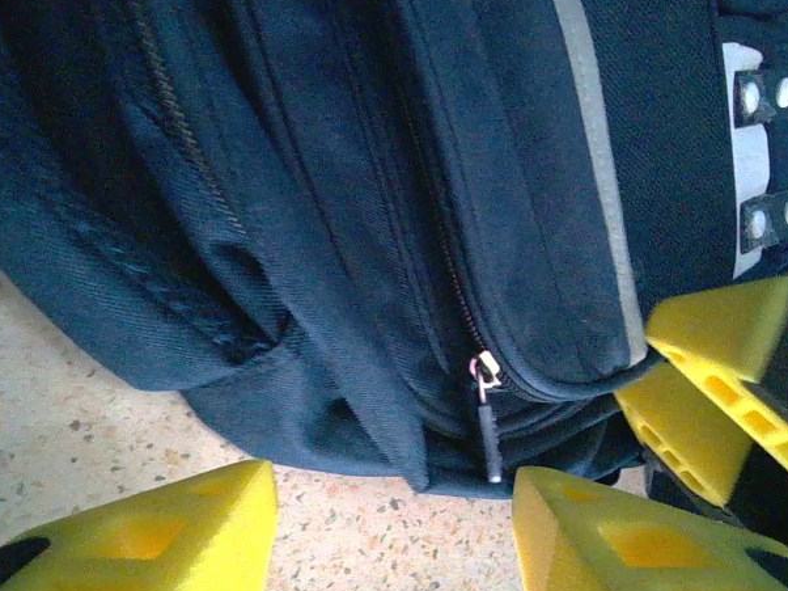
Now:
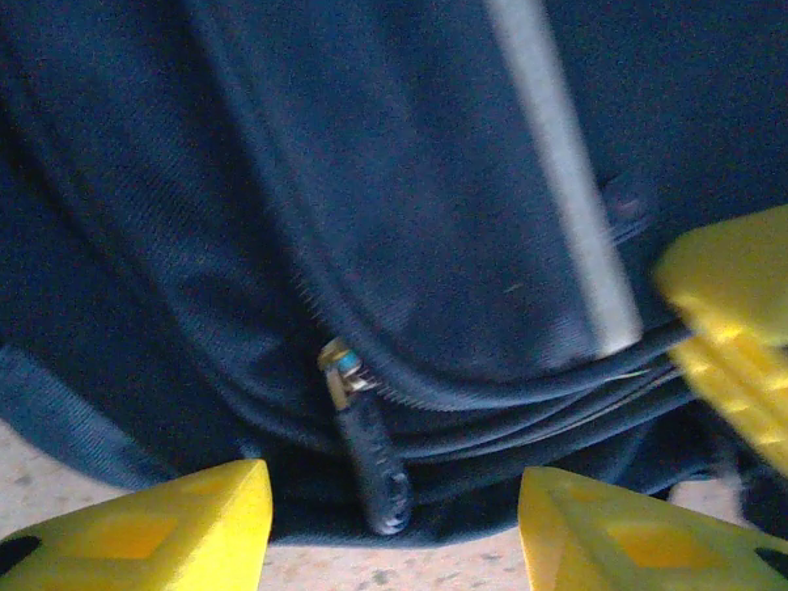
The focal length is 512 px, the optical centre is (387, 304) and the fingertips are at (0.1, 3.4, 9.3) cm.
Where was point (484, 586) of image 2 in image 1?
[465, 522]
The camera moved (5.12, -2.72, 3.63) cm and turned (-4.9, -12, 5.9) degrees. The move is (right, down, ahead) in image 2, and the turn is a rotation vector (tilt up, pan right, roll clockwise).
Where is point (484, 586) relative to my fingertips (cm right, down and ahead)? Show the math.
In image 1: (465, 522)
Lens distortion: small
With the camera's turn undone = (465, 522) rotated by (4.9, 12, -5.9) degrees = (596, 468)
Shift in y = 468 − 586 = -118 px
Pixels from centre = 468 − 304 = 164 px
Depth = (focal length × move down − pixels from centre × move ahead) ÷ shift = (512 × (-2.72) − 164 × 3.63) ÷ (-118) = (-1392.64 − 595.32) ÷ (-118) = -1987.96 ÷ (-118) = 16.8 cm
Right of the camera = (x − centre x) × depth ÷ focal length = (484 − 387) × 16.8 ÷ 512 = 3.2 cm
Down from the camera = (y − centre y) × depth ÷ focal length = (586 − 304) × 16.8 ÷ 512 = 9.3 cm
From the fingertips = (right, down, depth) − fingertips = (3.2, 9.3, 16.8) − (0.1, 3.4, 9.3) = (3.1, 5.9, 7.5) cm
Between the fingers? no
